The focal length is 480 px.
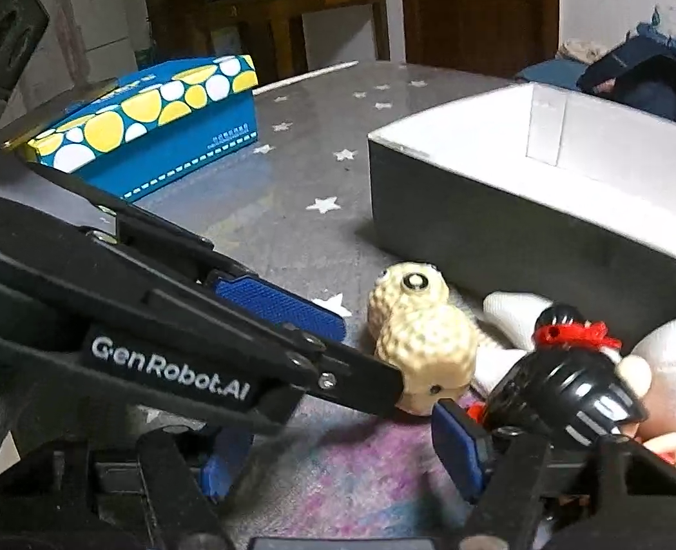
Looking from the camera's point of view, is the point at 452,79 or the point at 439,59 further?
the point at 439,59

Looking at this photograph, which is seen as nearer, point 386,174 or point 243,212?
point 386,174

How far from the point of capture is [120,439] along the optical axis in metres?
0.183

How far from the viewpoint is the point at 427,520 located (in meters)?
0.145

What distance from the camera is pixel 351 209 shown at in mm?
323

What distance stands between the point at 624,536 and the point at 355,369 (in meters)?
0.101

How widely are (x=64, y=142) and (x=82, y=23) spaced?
4.227 meters

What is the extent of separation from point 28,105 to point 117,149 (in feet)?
14.645

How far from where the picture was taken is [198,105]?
0.409 meters

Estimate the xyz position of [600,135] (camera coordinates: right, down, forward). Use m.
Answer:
(0.202, -0.109, 0.319)

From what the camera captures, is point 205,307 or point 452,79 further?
point 452,79

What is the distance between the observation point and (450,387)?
169 millimetres

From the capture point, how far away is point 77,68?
12.034 ft

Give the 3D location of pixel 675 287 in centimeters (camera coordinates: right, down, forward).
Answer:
(13.4, 0.4, 15.7)

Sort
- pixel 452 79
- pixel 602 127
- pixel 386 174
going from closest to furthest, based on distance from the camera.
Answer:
1. pixel 386 174
2. pixel 602 127
3. pixel 452 79

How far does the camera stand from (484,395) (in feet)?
0.603

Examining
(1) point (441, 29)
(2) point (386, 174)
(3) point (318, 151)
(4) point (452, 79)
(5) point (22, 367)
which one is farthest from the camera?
(1) point (441, 29)

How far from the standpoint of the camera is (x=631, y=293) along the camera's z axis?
0.573ft

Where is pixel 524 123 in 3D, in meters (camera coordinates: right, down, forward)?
(0.154, -0.127, 0.364)

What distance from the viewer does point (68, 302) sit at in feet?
0.227

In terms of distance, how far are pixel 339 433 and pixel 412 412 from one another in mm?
29

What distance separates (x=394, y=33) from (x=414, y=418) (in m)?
2.607

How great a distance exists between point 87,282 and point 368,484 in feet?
0.406
